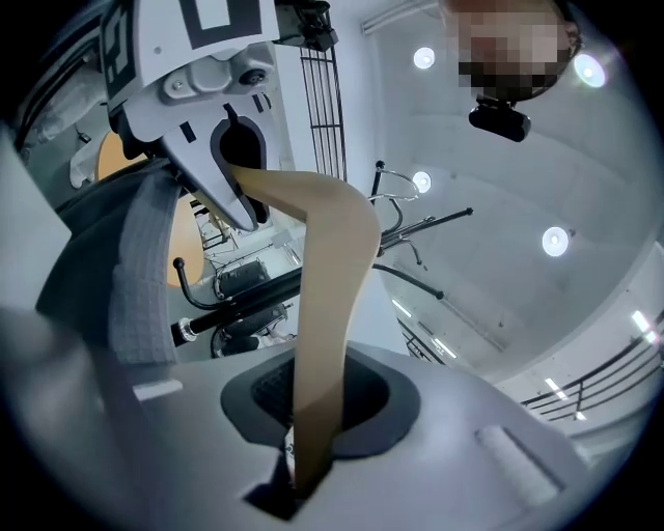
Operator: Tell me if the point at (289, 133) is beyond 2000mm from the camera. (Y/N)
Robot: Y
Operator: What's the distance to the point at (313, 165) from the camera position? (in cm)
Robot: 340.8
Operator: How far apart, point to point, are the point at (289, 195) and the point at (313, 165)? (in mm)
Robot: 4051
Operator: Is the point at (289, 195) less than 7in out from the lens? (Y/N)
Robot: Y
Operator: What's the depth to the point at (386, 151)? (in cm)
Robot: 403.9
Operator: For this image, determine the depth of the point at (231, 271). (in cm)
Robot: 295.6
